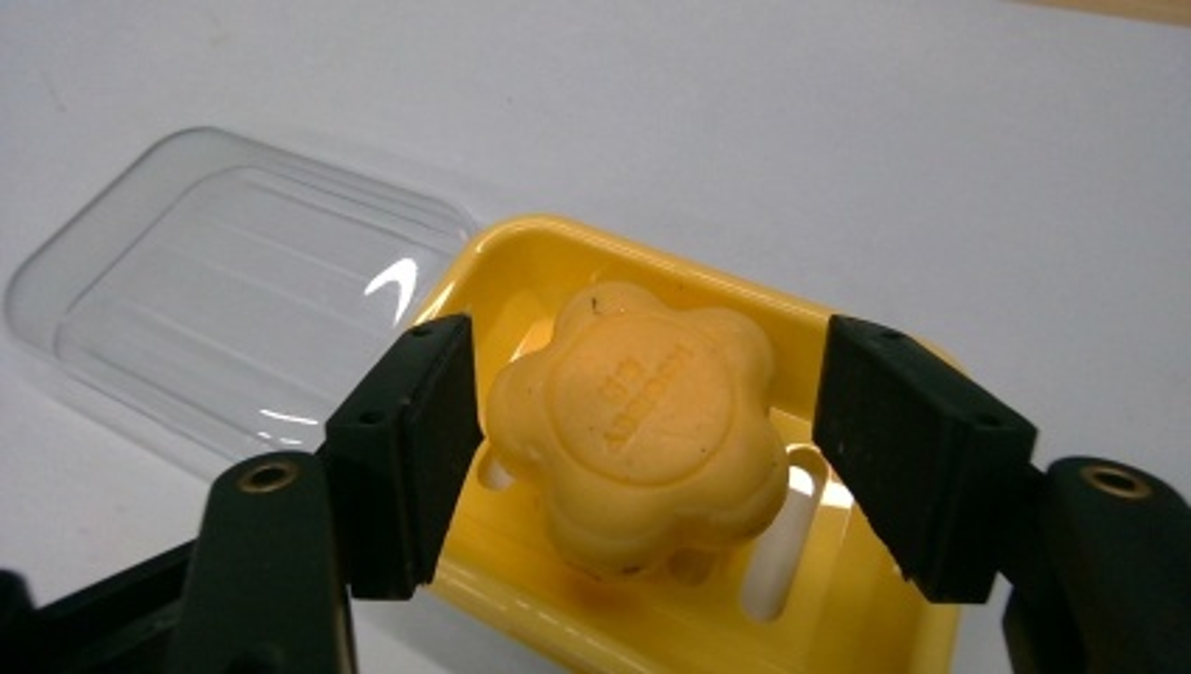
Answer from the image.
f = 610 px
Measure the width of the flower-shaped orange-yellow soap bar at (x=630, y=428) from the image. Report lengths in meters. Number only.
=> 0.057
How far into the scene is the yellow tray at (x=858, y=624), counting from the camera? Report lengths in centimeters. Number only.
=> 13.1
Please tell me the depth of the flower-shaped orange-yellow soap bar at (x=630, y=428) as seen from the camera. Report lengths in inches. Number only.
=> 4.7
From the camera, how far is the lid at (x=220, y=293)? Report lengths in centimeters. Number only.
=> 20.3
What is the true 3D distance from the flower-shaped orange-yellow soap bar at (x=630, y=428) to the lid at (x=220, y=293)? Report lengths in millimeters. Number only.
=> 159
